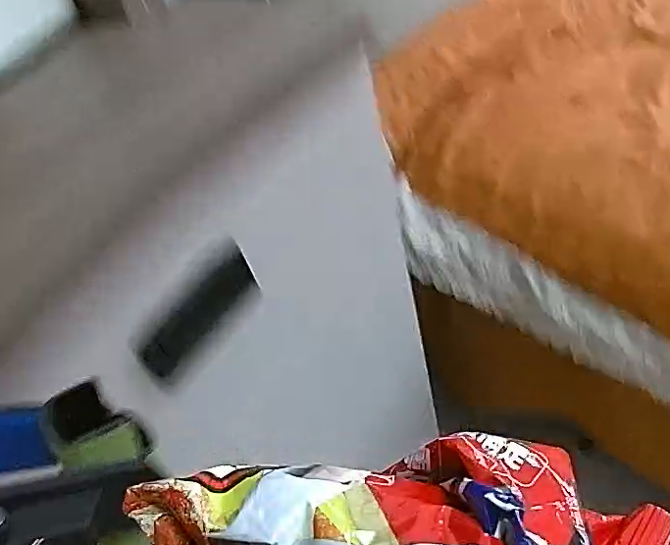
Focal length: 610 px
Prompt: Compute the depth of the point at (281, 78) in camera coordinates.
Options: 282 mm | 534 mm
Response: 282 mm

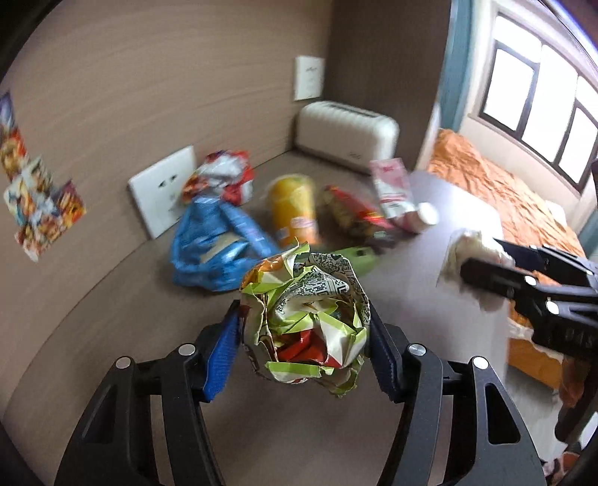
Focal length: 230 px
Prompt: Compute the depth of the point at (175, 362) in camera coordinates.
Options: 16 mm | 65 mm | 32 mm
Response: 65 mm

